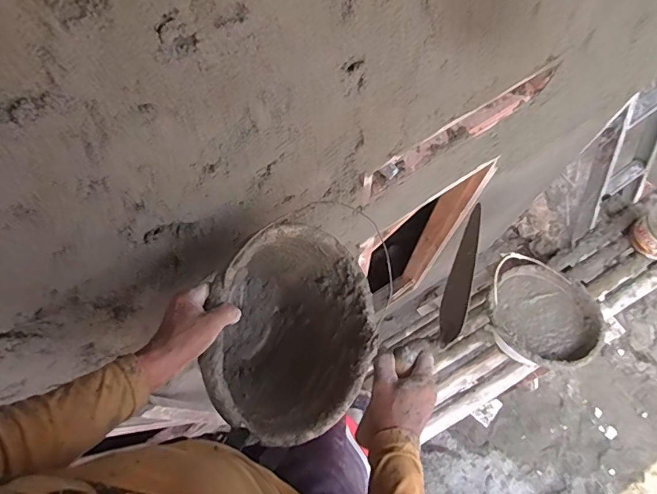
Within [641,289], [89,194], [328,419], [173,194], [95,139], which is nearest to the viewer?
[95,139]

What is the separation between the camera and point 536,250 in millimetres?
1421

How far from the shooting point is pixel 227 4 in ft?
1.189

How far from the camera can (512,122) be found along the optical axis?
3.418ft

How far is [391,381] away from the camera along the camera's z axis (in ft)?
1.635

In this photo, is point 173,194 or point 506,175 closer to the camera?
point 173,194

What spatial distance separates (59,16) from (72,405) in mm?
328

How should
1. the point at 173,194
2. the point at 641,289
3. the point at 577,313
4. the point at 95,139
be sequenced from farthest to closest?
1. the point at 641,289
2. the point at 577,313
3. the point at 173,194
4. the point at 95,139

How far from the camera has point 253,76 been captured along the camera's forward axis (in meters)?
0.448

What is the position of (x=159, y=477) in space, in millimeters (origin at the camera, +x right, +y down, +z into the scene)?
(-133, 182, 361)

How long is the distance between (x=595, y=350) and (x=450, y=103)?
755 mm

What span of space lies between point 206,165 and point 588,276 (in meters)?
1.254

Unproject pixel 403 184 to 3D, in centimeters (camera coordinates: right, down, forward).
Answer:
(16.0, -13.2, 97.7)

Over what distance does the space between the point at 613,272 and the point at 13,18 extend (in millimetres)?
1508

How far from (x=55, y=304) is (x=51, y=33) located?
0.399 m

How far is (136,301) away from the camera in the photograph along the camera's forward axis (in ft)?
2.394

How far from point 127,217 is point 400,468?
40.0cm

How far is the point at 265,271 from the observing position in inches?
30.47

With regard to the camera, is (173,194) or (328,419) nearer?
(173,194)

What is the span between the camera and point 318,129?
1.950ft

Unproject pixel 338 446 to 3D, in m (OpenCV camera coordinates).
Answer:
(0.016, 0.314, 0.720)

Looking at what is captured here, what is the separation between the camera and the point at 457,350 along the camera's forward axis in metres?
1.336

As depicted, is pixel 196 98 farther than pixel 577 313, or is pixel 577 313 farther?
pixel 577 313
